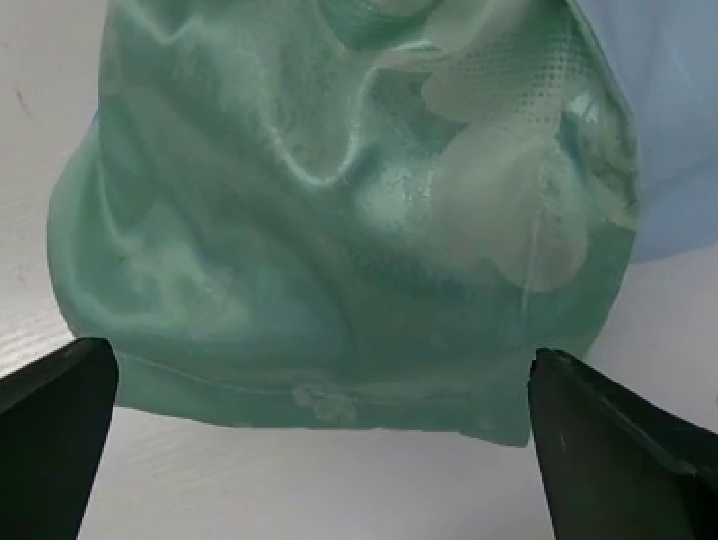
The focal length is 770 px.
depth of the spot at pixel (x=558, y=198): 23.0 centimeters.
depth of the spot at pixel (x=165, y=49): 25.9 centimeters.
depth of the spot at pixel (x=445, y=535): 41.9 centimeters.
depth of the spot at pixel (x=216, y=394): 29.7 centimeters.
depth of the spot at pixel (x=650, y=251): 24.9 centimeters.
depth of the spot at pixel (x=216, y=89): 25.0 centimeters.
